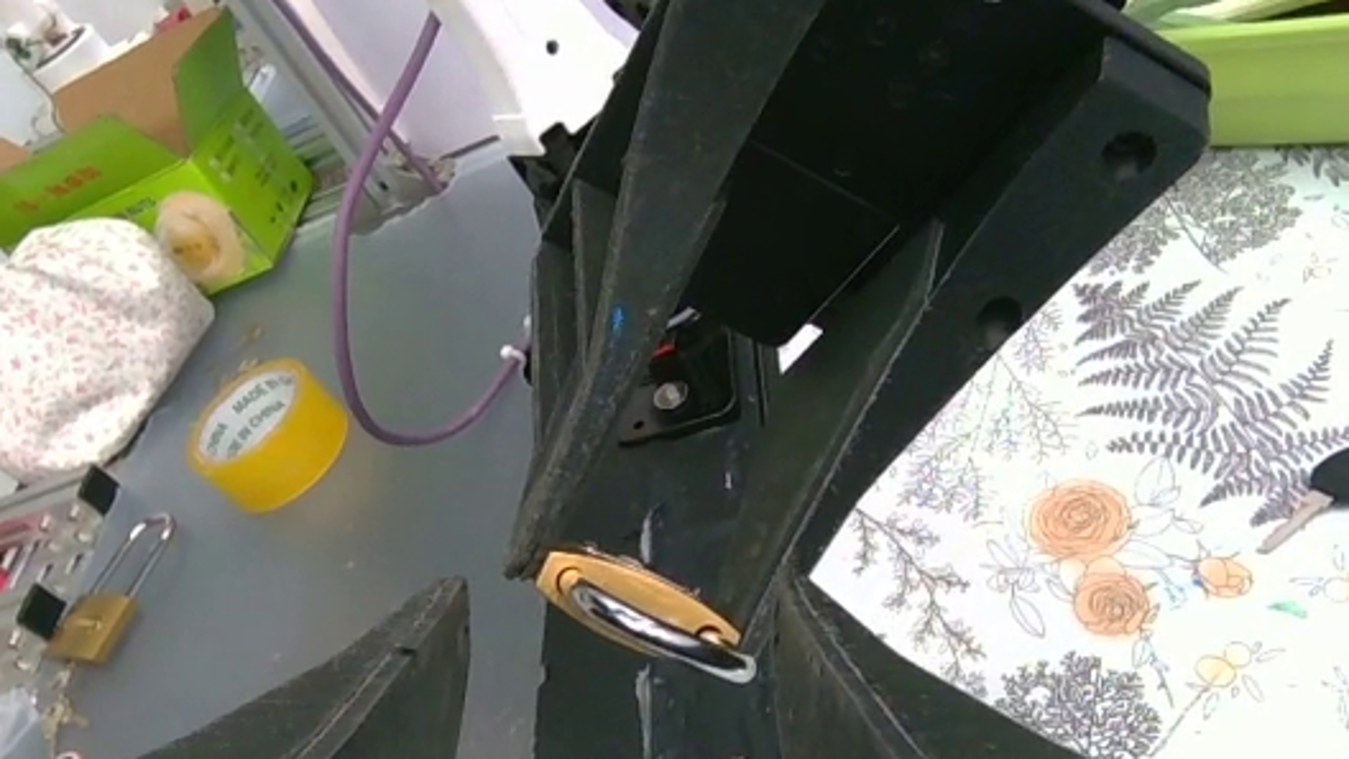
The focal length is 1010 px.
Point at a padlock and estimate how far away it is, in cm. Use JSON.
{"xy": [93, 632], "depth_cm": 63.6}
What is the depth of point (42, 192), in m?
0.802
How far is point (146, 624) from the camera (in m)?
0.637
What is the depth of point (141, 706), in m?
0.588
